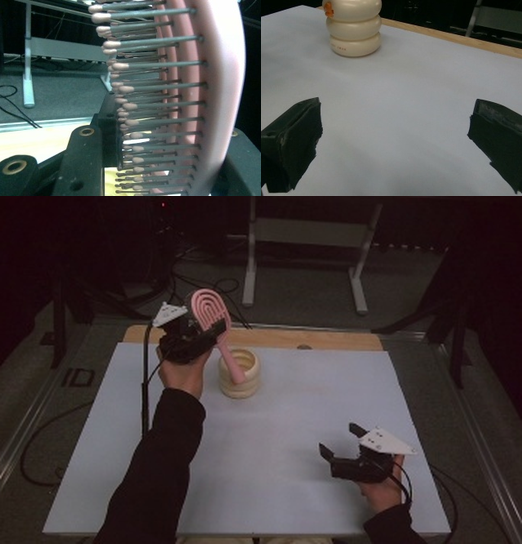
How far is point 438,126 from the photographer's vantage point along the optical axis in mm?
218

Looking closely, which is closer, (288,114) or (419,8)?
(288,114)

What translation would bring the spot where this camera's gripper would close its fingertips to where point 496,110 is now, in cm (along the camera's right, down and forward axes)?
(4.5, -0.1, -3.3)

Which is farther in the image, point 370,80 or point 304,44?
point 304,44

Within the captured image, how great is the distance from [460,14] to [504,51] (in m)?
1.407

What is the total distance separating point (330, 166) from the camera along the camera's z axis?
0.173 meters

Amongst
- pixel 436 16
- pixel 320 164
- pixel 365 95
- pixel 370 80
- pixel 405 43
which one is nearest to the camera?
pixel 320 164

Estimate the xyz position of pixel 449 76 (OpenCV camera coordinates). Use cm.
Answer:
(9.3, -3.5, 29.8)

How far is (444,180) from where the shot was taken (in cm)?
17.1

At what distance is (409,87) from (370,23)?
13.2 cm

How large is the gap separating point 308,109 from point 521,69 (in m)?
0.363

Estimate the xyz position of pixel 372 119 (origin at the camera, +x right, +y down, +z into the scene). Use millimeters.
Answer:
(-24, 27, 221)

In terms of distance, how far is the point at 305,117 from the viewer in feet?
0.233

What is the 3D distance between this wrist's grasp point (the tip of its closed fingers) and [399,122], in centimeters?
11.0

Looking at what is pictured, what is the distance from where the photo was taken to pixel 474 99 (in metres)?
0.259

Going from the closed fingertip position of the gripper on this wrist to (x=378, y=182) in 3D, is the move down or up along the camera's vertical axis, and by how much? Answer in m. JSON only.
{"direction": "down", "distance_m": 0.073}

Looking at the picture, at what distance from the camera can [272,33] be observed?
1.330ft

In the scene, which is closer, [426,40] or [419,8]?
[426,40]

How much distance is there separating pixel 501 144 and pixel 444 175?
112 millimetres

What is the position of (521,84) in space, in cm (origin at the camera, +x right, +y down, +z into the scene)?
(20.1, -2.1, 29.0)

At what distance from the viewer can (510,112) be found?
0.078 metres

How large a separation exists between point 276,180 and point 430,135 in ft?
0.565

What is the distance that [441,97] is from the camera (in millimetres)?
259

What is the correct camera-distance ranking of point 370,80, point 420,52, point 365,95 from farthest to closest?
1. point 420,52
2. point 370,80
3. point 365,95

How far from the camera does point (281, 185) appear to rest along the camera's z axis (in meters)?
0.061

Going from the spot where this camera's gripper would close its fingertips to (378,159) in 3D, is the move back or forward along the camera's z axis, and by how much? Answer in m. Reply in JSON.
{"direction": "forward", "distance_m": 0.070}

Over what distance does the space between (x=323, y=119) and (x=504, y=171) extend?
19.3 cm
